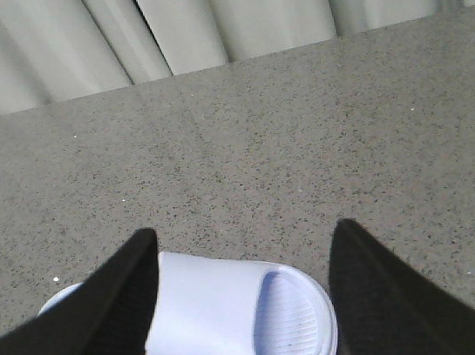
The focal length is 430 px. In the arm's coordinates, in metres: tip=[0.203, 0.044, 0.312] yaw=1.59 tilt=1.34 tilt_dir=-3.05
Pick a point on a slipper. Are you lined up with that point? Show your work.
Slipper: pixel (231, 308)
Going straight down, the gripper lands: below the image
Offset right in the image ≈ -0.059 m
Offset up in the image ≈ 0.089 m
Image right, in the arm's axes = (cos(yaw), sin(yaw)) = (cos(1.59), sin(1.59)) = (-0.019, 1.000)
Image up, in the arm's axes = (-sin(yaw), cos(yaw)) = (-1.000, -0.019)
Move = offset right × image right + offset up × image up = -0.059 × (-0.019, 1.000) + 0.089 × (-1.000, -0.019) = (-0.088, -0.061) m
New position = tip + move = (0.203, 0.044) + (-0.088, -0.061) = (0.115, -0.017) m
Distance to move = √((-0.088)² + (-0.061)²) = 0.107 m
Lined up (within 0.02 m)? 0.107 ≥ 0.02, so no
